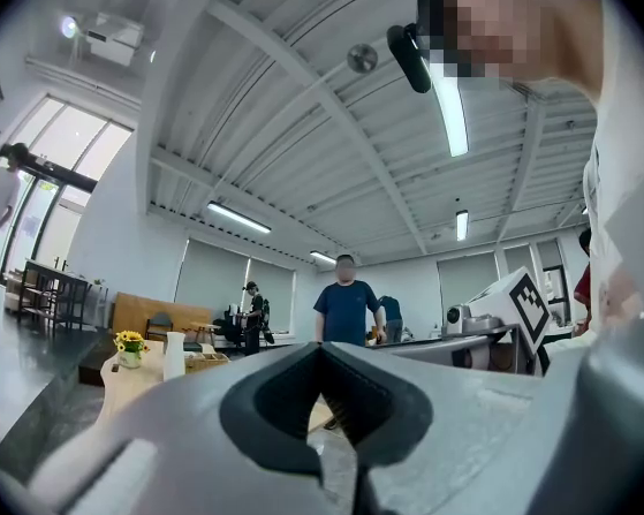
As seen in the photo, which lies farther from the camera: point <341, 232> or point <322, 110>?
point <341, 232>
How far off is point <154, 273> from whoever took this picture in m?
2.75 m
For this image, determine the depth of point <417, 282>. Measure in m.
4.39 m
what is distance of point <454, 167> to the camera
Measure in m.
1.84 m
Point <154, 273> from point <236, 133>, distance in m?
3.28 m
I need to know: is point <282, 103> over 3 m from the camera? Yes or no?
no
